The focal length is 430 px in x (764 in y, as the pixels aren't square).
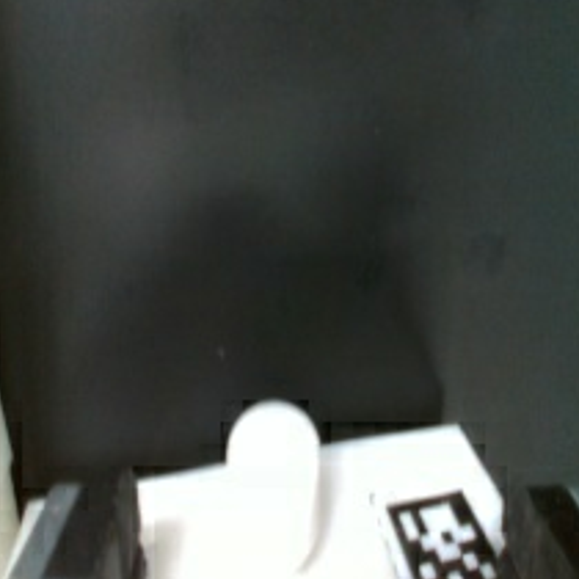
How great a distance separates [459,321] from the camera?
0.120m

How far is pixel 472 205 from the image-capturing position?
11.4 centimetres

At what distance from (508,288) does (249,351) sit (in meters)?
0.073

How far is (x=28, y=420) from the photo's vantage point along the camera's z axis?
103mm

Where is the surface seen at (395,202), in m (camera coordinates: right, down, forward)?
(0.027, -0.012, 0.110)

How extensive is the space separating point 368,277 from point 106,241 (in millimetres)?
63

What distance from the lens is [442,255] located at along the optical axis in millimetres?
115

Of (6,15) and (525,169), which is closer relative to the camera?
(6,15)

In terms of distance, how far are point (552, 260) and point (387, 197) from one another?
2.05 inches

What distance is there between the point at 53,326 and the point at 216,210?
3.9cm

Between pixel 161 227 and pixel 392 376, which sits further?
pixel 392 376

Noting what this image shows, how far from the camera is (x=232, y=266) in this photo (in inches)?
4.12

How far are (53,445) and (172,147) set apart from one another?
1.97 inches

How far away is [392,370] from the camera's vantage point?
0.119 meters

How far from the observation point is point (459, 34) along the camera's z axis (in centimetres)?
10.4

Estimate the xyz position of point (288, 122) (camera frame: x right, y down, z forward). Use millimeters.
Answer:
(0, -22, 100)

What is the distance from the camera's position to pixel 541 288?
0.406 ft

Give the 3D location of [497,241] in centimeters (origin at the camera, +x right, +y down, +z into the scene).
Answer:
(5.6, -0.7, 11.8)

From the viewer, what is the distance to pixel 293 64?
9.8 centimetres
